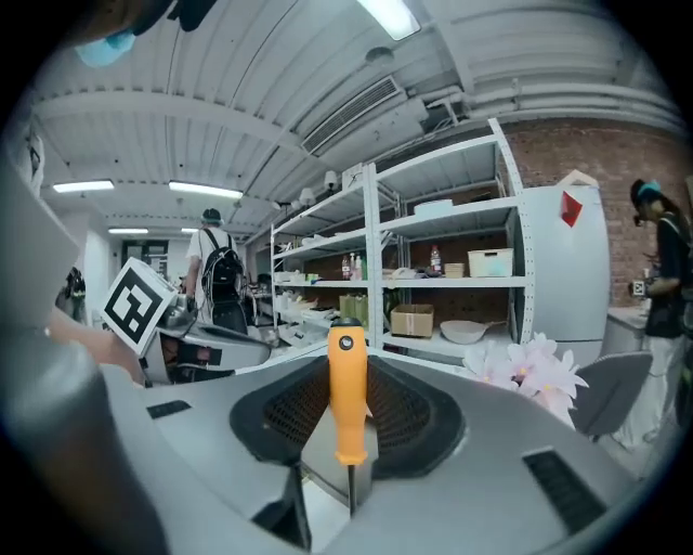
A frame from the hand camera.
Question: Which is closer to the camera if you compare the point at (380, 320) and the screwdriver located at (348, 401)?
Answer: the screwdriver located at (348, 401)

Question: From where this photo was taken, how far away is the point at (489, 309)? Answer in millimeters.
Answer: about 1135 mm

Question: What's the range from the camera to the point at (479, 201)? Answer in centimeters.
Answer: about 72.3 cm

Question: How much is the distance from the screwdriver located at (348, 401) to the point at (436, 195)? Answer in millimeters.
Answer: about 1786 mm

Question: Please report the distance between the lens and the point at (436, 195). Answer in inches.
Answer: about 54.4 in

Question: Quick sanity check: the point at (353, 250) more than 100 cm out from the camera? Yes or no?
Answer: yes

